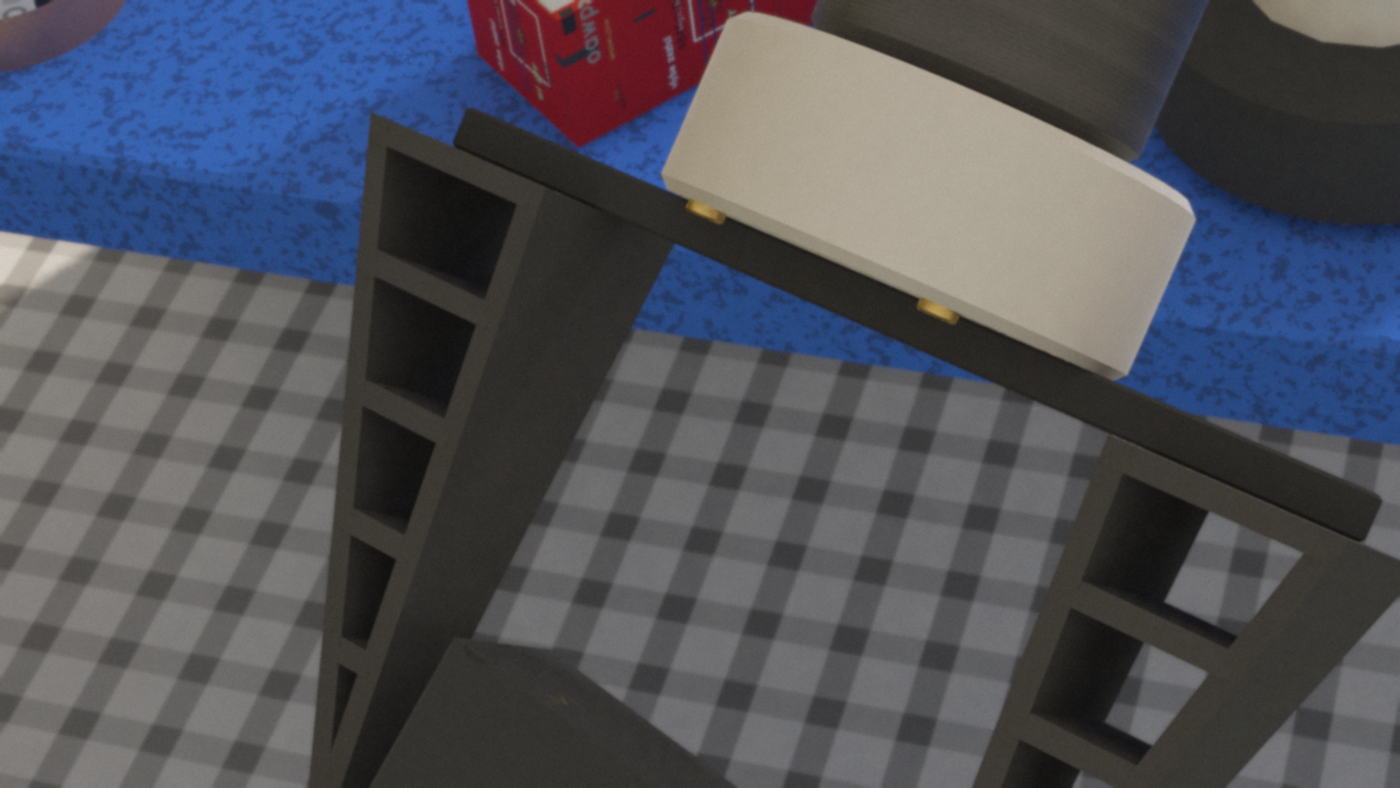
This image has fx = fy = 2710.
The estimated depth of pixel (736, 633) from the camera is 152.8 cm.
The distance between the lens and pixel (885, 95) is 31.2 cm.
From the viewpoint of this photo, pixel (1098, 93) is 32.3 cm away.
